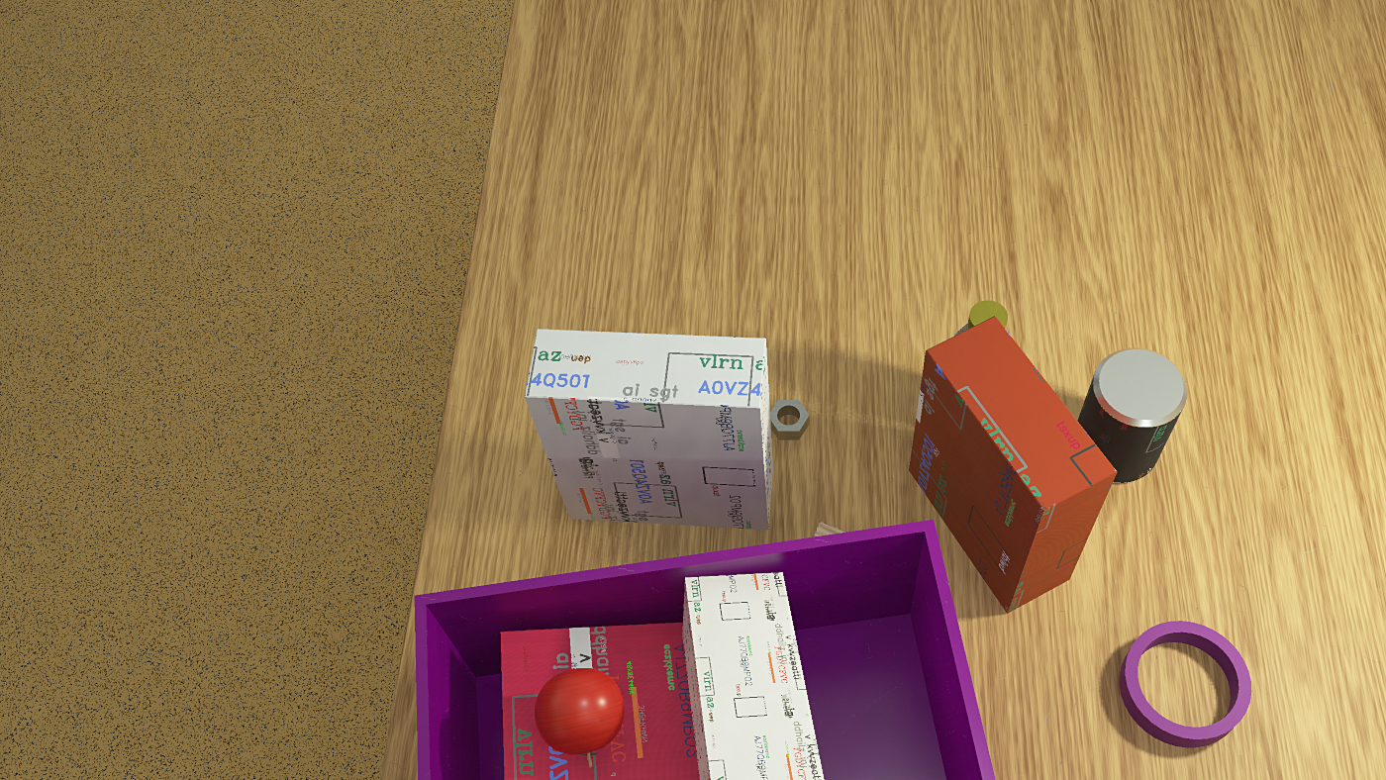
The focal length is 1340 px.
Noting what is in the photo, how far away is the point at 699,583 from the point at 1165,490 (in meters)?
0.441

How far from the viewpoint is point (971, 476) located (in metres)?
1.033

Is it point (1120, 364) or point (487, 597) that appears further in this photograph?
point (1120, 364)

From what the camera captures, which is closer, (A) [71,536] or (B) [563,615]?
(B) [563,615]

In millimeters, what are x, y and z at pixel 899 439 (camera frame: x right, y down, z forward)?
(184, 45, 1192)

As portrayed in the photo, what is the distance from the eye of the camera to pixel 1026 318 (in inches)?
49.03

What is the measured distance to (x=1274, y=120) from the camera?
4.393 ft

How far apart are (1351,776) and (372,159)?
2114 mm

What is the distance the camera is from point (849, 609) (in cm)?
108.1

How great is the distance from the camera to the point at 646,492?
3.655ft

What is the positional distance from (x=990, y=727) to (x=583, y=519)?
0.383 metres

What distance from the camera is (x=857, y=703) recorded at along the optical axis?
1.073 m

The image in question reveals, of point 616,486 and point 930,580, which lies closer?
point 930,580

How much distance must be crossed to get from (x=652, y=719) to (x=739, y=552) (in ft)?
0.449

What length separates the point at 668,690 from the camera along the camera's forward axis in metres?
0.989

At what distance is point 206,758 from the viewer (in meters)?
2.057

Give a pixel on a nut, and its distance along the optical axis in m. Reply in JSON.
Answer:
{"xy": [789, 410], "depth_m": 1.206}

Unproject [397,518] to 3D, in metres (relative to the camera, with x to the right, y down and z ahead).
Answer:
(-0.495, 0.215, 2.239)
